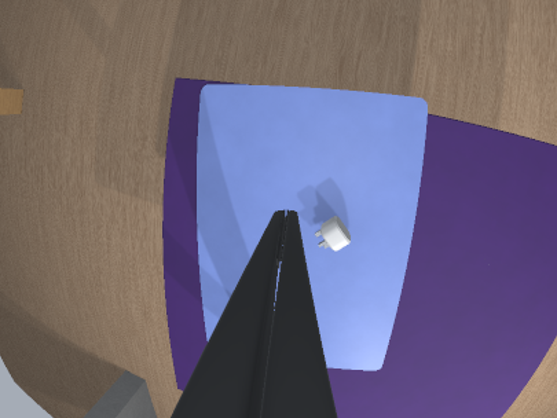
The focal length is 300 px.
Prompt: Give me the range from the camera to the plug at x=333, y=234.
a) 397mm
b) 194mm
Response: a

Prompt: If I'm looking through this camera, how far away is point x=164, y=109?
a) 5028mm
b) 2365mm
c) 10691mm
d) 1112mm
Response: d

Prompt: Does the camera see point x=208, y=323 from a shorter distance than point x=36, y=112?
a) Yes
b) No
Response: a

Prompt: Checking: how far is the plug at x=333, y=234 from point x=36, y=112?
a) 460mm
b) 1914mm
c) 938mm
d) 3905mm
Response: b

Prompt: camera-to-point x=59, y=59 minus camera-to-point x=244, y=217?
a) 340mm
b) 729mm
c) 74mm
d) 158mm
Response: b

